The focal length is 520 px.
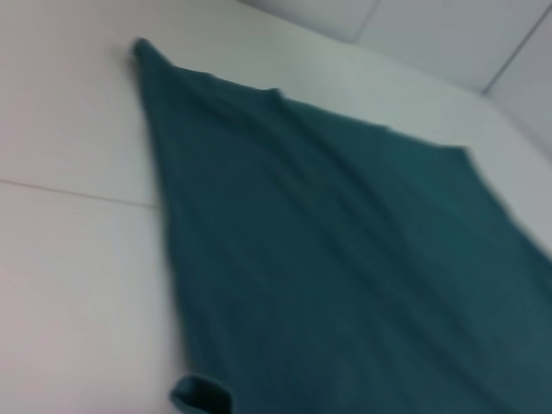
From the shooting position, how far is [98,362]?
27.4cm

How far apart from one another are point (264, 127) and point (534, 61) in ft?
2.630

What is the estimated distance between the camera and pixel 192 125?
499 mm

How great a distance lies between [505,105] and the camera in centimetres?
113.7

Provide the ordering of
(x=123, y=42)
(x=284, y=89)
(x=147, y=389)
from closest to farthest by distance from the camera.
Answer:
(x=147, y=389) < (x=123, y=42) < (x=284, y=89)

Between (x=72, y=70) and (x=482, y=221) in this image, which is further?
(x=482, y=221)

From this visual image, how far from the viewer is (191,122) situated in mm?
502

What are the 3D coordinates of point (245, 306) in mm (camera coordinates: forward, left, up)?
(349, 17, -64)

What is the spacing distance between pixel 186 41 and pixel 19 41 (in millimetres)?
222

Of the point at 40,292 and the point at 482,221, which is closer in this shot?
the point at 40,292

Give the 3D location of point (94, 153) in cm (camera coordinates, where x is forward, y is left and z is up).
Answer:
(40.5, 13.5, 4.4)

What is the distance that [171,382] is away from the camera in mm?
285

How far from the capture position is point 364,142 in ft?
2.170

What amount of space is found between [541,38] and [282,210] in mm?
899

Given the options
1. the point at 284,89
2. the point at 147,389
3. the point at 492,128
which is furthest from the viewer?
the point at 492,128

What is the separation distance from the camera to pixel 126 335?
294 mm

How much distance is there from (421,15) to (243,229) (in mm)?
774

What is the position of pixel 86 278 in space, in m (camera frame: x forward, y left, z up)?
(0.311, 0.108, -0.040)

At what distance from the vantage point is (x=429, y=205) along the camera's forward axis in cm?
61.1

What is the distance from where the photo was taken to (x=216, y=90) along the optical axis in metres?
0.558

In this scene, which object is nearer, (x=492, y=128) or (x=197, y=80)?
(x=197, y=80)

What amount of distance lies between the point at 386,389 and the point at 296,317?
75 mm

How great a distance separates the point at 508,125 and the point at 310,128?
0.663m
